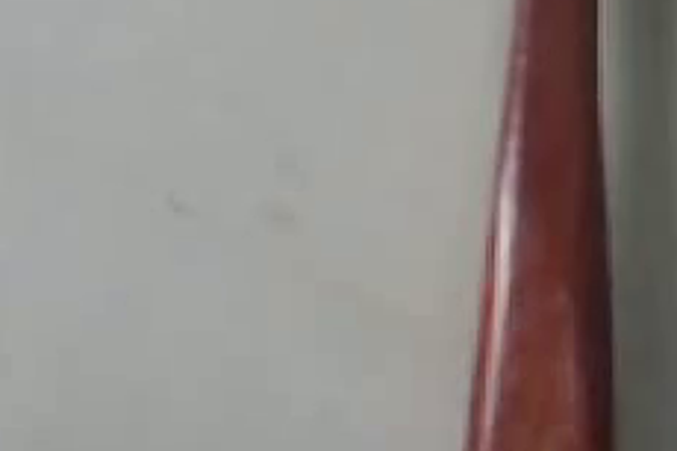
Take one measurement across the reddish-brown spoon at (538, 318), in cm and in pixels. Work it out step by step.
Physical span ~ 1.0 cm
Opposite edges: (482, 316), (608, 321)
Apparent span = sqrt((608 - 482)**2 + (321 - 316)**2) = 126 px
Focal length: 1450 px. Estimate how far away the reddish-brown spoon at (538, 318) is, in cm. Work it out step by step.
Depth = focal length * physical span / apparent span = 1450 * 1.0 / 126 = 11.5 cm
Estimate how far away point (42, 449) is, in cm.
13.0
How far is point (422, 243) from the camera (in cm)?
13.5
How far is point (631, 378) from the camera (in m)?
0.134
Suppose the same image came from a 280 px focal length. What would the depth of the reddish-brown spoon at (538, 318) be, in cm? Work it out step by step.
Depth = focal length * physical span / apparent span = 280 * 1.0 / 126 = 2.2 cm
